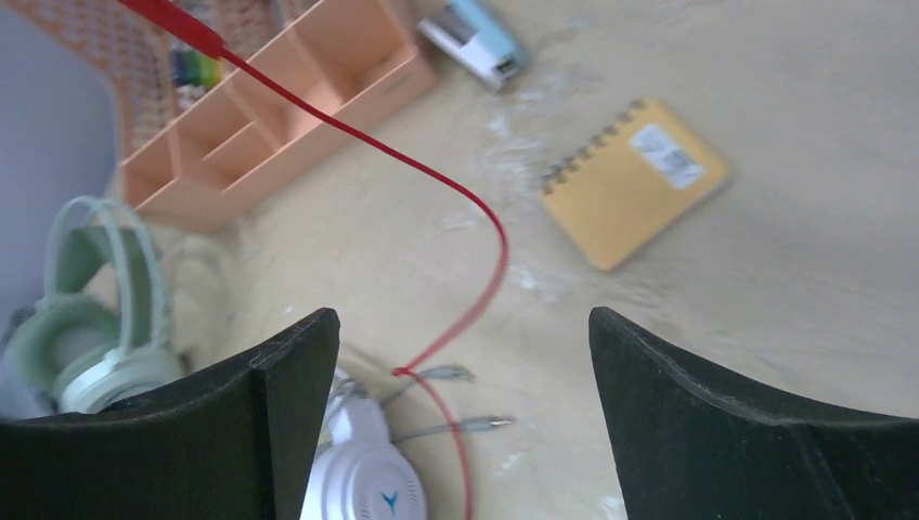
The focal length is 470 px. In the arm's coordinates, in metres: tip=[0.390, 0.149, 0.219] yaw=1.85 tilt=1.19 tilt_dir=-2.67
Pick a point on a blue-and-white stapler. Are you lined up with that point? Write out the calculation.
Blue-and-white stapler: at (464, 29)
Spot straight below the gripper: (590, 354)
Offset right in the image ≈ -0.082 m
Offset up in the image ≈ 0.271 m
Image right, in the arm's axes = (cos(yaw), sin(yaw)) = (cos(1.85), sin(1.85)) = (-0.276, 0.961)
Image up, in the arm's axes = (-sin(yaw), cos(yaw)) = (-0.961, -0.276)
Move = offset right × image right + offset up × image up = -0.082 × (-0.276, 0.961) + 0.271 × (-0.961, -0.276) = (-0.238, -0.154) m
New position = tip + move = (0.390, 0.149) + (-0.238, -0.154) = (0.152, -0.005) m
Length of the move = √((-0.238)² + (-0.154)²) = 0.283 m
Lined up (within 0.02 m)? 0.283 ≥ 0.02, so no
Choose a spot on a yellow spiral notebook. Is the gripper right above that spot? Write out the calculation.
Yellow spiral notebook: at (646, 170)
Spot straight below the gripper: (590, 354)
Offset right in the image ≈ 0.049 m
Offset up in the image ≈ 0.122 m
Image right, in the arm's axes = (cos(yaw), sin(yaw)) = (cos(1.85), sin(1.85)) = (-0.276, 0.961)
Image up, in the arm's axes = (-sin(yaw), cos(yaw)) = (-0.961, -0.276)
Move = offset right × image right + offset up × image up = 0.049 × (-0.276, 0.961) + 0.122 × (-0.961, -0.276) = (-0.131, 0.013) m
New position = tip + move = (0.390, 0.149) + (-0.131, 0.013) = (0.259, 0.162) m
Length of the move = √((-0.131)² + 0.013²) = 0.132 m
Lined up (within 0.02 m)? 0.132 ≥ 0.02, so no
